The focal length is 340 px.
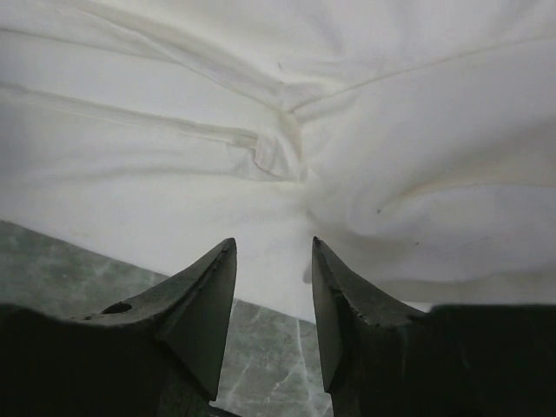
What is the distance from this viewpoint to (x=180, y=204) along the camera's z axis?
22.4 centimetres

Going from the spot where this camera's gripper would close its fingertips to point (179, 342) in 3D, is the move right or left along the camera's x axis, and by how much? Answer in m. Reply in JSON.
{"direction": "left", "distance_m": 0.018}

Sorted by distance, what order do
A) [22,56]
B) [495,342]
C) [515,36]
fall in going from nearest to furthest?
[495,342] → [515,36] → [22,56]

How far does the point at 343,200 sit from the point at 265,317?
9.7 centimetres

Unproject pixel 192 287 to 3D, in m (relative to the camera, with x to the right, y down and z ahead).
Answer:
(-0.025, 0.022, 0.093)

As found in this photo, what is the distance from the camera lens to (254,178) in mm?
193

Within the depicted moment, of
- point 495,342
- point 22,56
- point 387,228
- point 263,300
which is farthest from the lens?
point 22,56

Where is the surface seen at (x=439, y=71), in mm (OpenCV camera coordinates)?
(71, -62, 155)

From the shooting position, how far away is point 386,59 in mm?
161

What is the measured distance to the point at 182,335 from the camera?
77mm

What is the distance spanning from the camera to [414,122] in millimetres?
164

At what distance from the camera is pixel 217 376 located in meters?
0.114

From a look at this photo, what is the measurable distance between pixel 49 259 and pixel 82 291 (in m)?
0.041

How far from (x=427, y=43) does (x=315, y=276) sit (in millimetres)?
116

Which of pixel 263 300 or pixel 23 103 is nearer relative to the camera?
pixel 263 300

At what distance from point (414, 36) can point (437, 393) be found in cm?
16.0

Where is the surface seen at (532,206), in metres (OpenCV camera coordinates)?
(0.114, 0.000, 0.156)

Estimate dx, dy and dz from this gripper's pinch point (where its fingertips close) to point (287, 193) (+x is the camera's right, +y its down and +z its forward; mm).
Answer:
(6, -26, 46)

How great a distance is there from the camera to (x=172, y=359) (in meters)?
0.070

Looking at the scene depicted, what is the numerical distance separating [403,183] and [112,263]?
21.9cm

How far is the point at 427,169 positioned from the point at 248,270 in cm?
12.1

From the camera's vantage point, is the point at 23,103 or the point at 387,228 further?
the point at 23,103

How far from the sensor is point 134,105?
217mm

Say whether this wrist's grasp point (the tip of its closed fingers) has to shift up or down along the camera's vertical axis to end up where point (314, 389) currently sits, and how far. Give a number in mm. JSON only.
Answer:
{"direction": "down", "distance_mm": 103}

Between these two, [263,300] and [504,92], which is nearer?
[504,92]

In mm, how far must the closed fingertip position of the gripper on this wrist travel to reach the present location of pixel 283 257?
59

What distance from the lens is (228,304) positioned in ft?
0.437
